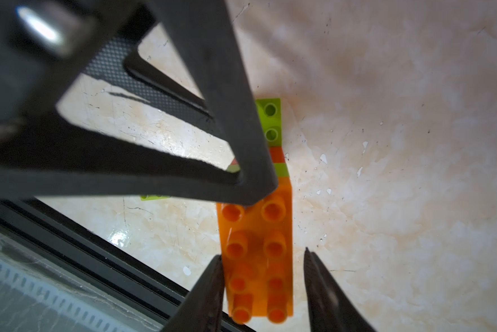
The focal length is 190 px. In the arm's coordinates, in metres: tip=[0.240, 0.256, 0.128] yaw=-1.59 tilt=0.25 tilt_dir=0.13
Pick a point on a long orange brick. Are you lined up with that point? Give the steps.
Long orange brick: pixel (257, 257)
Where the gripper would land: (265, 264)
Error right in the picture ≈ -0.003 m
Error up in the picture ≈ 0.012 m
Picture right, in the arm's axes = (cos(yaw), sin(yaw)) = (cos(-1.59), sin(-1.59)) = (-0.019, -1.000)
Picture up, in the arm's axes = (-sin(yaw), cos(yaw)) = (1.000, -0.019)
Move = error right × picture right + error up × picture up = -0.003 × (-0.019, -1.000) + 0.012 × (1.000, -0.019) = (0.012, 0.003) m
New position = tip + move = (0.240, 0.256) + (0.012, 0.003) = (0.252, 0.259) m
Distance to move = √(0.012² + 0.003²) = 0.012 m
Lined up (within 0.02 m)? 0.012 < 0.02, so yes
